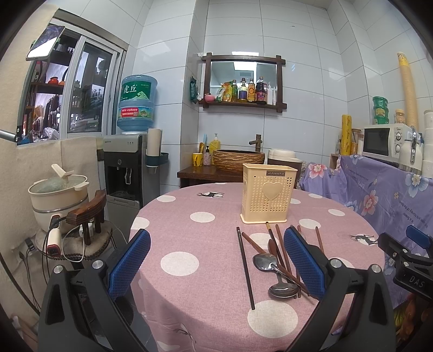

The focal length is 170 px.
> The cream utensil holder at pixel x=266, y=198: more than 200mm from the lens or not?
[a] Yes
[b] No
[a] Yes
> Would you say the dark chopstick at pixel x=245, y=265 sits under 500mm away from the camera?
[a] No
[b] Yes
[b] Yes
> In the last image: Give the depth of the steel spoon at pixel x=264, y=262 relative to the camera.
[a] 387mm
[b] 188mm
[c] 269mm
[c] 269mm
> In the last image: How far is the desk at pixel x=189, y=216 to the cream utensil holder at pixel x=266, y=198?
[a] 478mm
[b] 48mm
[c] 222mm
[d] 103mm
[c] 222mm
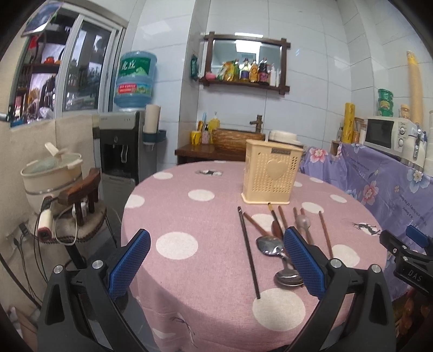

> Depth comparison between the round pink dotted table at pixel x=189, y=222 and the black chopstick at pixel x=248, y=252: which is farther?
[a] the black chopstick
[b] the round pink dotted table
[b] the round pink dotted table
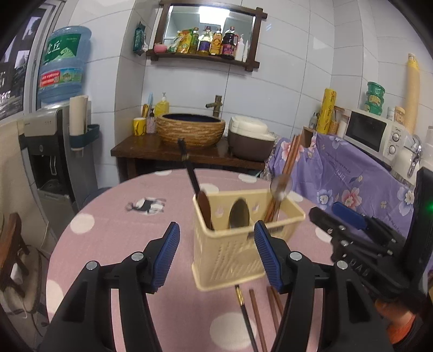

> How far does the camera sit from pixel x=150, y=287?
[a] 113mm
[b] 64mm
[b] 64mm
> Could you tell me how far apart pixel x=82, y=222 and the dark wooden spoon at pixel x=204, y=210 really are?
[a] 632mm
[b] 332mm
[b] 332mm
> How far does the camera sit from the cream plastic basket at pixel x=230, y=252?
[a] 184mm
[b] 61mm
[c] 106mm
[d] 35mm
[a] 184mm
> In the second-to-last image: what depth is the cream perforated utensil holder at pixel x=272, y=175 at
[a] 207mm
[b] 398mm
[b] 398mm
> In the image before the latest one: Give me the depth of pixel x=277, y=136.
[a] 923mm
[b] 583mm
[a] 923mm
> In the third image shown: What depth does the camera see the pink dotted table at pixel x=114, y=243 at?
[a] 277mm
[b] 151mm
[a] 277mm
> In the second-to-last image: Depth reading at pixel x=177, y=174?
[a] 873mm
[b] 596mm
[b] 596mm
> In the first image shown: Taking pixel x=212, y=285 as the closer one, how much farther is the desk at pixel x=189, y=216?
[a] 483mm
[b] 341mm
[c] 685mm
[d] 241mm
[d] 241mm
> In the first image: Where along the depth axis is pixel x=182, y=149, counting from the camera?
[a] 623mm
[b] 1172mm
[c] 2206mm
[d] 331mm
[b] 1172mm
